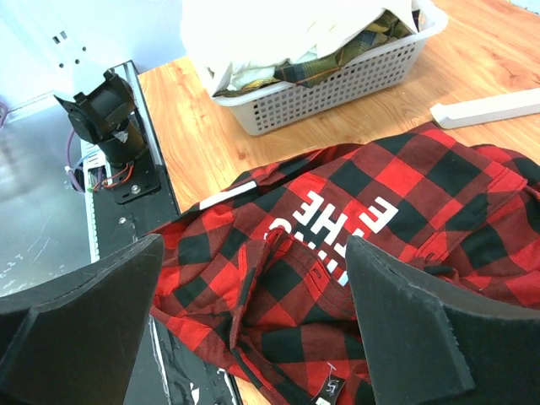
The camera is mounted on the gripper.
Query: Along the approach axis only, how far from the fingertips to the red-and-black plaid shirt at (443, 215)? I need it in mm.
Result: About 129 millimetres along the axis.
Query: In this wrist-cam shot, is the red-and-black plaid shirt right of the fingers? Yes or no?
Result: yes
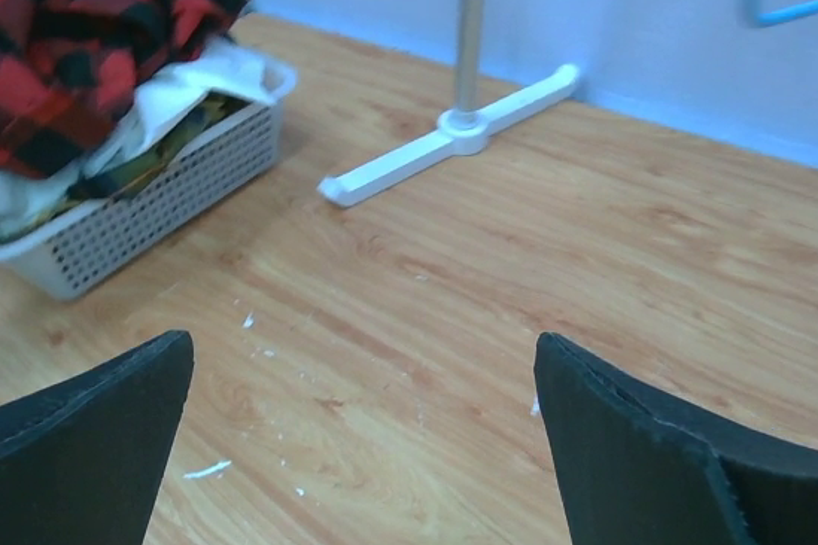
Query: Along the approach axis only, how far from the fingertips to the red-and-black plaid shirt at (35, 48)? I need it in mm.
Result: About 335 millimetres along the axis.
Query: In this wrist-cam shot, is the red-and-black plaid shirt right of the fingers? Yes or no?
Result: no
